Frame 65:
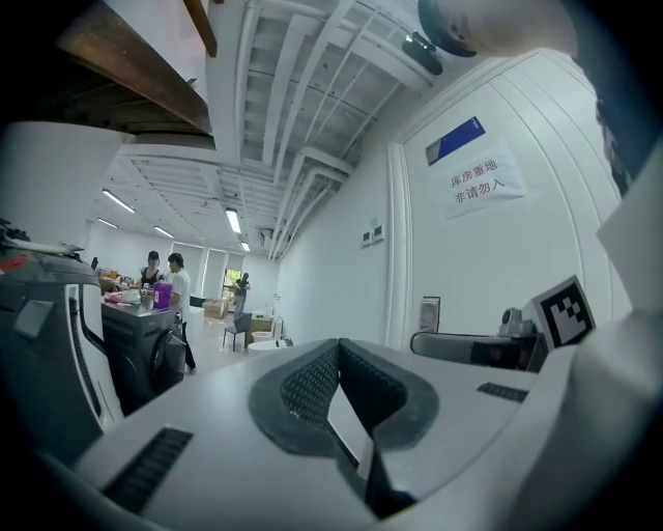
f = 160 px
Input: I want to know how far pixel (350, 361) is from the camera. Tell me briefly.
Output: Looks like 0.09 metres.
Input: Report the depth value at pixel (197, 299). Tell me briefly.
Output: Its depth is about 3.81 metres.
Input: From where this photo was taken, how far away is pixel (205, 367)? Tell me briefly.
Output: 1.63 metres, roughly.
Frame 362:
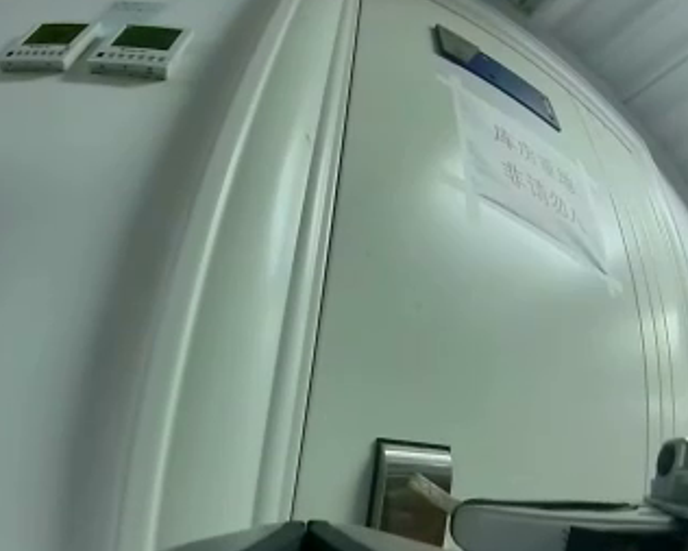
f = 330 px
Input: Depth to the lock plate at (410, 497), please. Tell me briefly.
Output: Depth: 0.21 metres.
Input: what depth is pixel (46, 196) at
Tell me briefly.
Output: Pixel (46, 196) sits about 0.20 metres away.
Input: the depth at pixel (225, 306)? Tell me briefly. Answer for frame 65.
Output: It's 4.12 metres away.
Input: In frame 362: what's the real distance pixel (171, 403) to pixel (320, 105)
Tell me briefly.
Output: Close to 0.32 metres.
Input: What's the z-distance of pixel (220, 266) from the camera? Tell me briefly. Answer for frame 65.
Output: About 3.88 metres.
